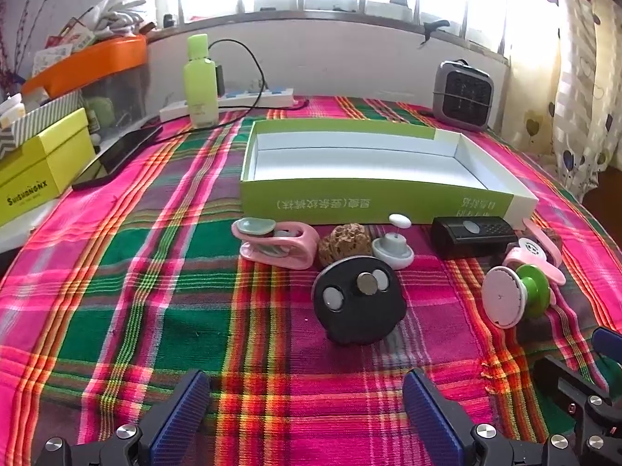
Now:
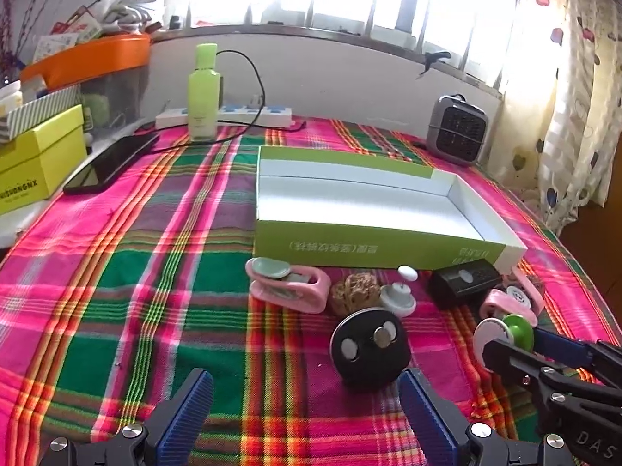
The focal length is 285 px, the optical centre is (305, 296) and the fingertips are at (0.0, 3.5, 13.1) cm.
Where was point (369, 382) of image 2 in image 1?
[358, 335]
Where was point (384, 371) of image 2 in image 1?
[375, 323]
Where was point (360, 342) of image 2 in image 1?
[346, 292]
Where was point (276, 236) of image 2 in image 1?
[261, 196]
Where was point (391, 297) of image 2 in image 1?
[385, 248]
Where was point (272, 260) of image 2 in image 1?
[257, 219]
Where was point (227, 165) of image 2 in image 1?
[226, 145]
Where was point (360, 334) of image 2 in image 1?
[345, 283]
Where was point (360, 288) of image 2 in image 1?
[346, 237]
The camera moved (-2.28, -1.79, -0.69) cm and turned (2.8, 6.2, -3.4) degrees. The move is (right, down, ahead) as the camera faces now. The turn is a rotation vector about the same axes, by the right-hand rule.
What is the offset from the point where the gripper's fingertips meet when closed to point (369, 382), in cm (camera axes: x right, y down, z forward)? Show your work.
Same point in image 1: (358, 335)
Lens distortion: small
Corrected for the turn = (358, 335) rotated by (-2.8, -6.2, 3.4) degrees = (324, 351)
Parallax in x = 324 − 369 = -45 px
Pixels from centre = 324 − 305 = 19 px
Depth = (focal length × move right − pixels from centre × move ahead) / parallax = (285 × (-2.28) − 19 × (-0.69)) / (-45) = (-649.8 − (-13.11)) / (-45) = -636.69 / (-45) = 14.1 cm
Right of the camera ≈ 3.3 cm
Down from the camera ≈ 4.5 cm
From the fingertips = (right, down, depth) − fingertips = (3.3, 4.5, 14.1) − (0.0, 3.5, 13.1) = (3.3, 1.0, 1.0) cm
Between the fingers? maybe
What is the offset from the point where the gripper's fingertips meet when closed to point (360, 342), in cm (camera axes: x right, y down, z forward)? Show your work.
Same point in image 1: (346, 292)
Lens distortion: small
Corrected for the turn = (346, 292) rotated by (-2.8, -6.2, 3.4) degrees = (315, 307)
Parallax in x = 315 − 360 = -45 px
Pixels from centre = 315 − 305 = 10 px
Depth = (focal length × move right − pixels from centre × move ahead) / parallax = (285 × (-2.28) − 10 × (-0.69)) / (-45) = (-649.8 − (-6.9)) / (-45) = -642.9 / (-45) = 14.3 cm
Right of the camera = (x − centre x) × depth / focal length = (360 − 305) × 14.3 / 285 = 2.8 cm
Down from the camera = (y − centre y) × depth / focal length = (342 − 296) × 14.3 / 285 = 2.3 cm
From the fingertips = (right, down, depth) − fingertips = (2.8, 2.3, 14.3) − (0.0, 3.5, 13.1) = (2.8, -1.2, 1.2) cm
Between the fingers? maybe
